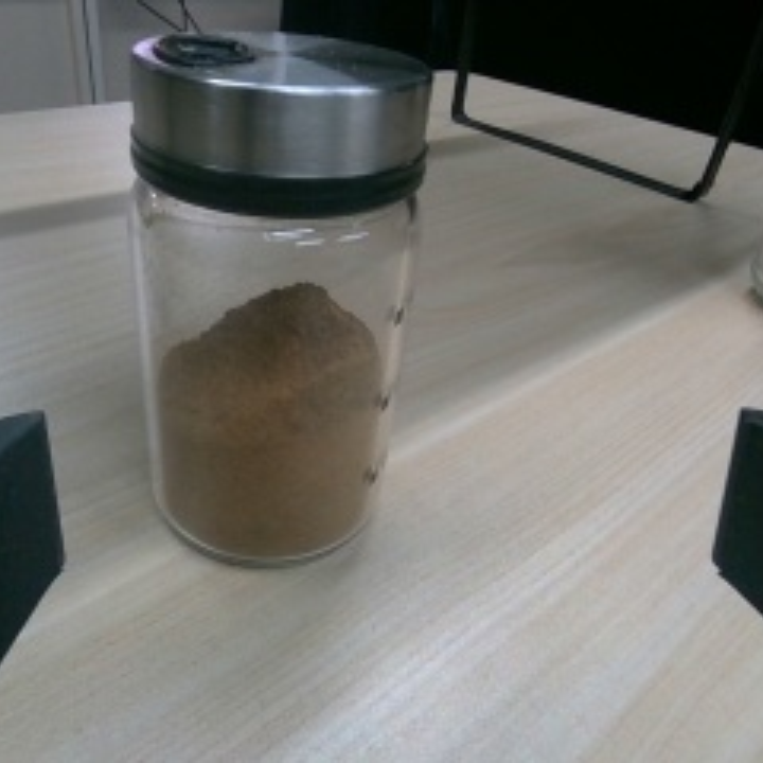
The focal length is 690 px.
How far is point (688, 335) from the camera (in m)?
0.256
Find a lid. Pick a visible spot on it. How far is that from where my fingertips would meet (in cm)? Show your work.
Where the fingertips would meet: pixel (389, 427), depth ≈ 11.4 cm
Lid: pixel (281, 119), depth ≈ 10.5 cm
Ahead = object depth − fingertip depth = 10.5 − 11.4 = -0.9 cm
Right of the fingertips ≈ -1.7 cm
Down from the fingertips ≈ -4.7 cm
Straight-line distance = √(ahead² + right² + down²) = √((-0.9)² + (-1.7)² + (-4.7)²) = 5.1 cm
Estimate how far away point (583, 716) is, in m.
0.128
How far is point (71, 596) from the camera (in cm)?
14.3
